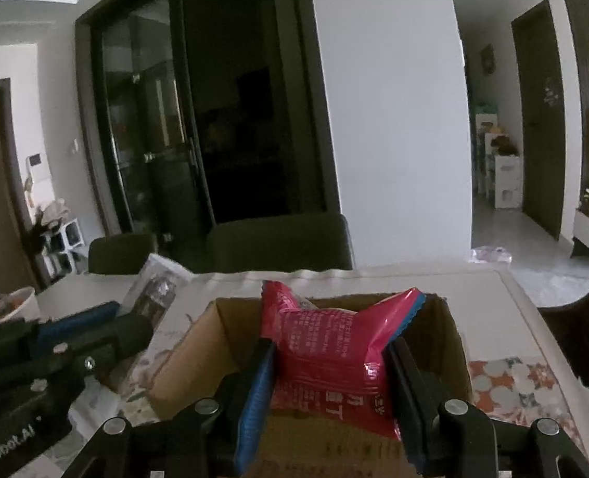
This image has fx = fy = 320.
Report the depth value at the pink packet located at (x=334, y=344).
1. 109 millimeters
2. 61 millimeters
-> 1
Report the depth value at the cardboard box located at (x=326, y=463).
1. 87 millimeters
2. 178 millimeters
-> 2
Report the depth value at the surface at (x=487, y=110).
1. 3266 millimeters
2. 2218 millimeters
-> 1
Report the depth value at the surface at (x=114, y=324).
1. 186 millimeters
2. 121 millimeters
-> 2
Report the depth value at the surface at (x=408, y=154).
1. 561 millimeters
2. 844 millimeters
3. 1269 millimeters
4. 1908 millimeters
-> 3
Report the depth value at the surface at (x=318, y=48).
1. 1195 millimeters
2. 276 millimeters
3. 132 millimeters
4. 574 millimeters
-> 1
